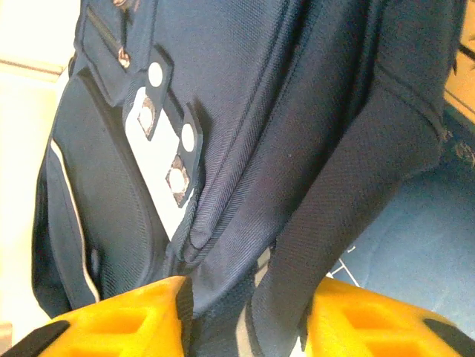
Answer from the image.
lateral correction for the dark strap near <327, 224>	right
